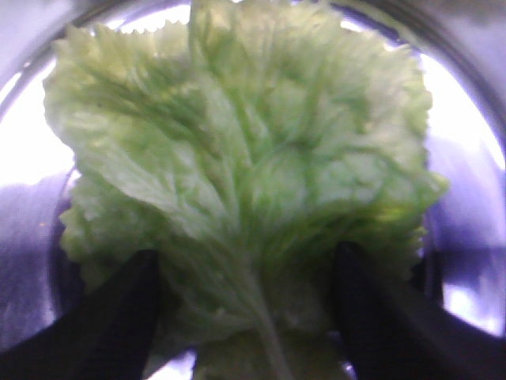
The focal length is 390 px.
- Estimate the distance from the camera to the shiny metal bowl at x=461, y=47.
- around 13.3 centimeters
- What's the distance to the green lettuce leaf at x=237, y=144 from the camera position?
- around 10.7 centimeters
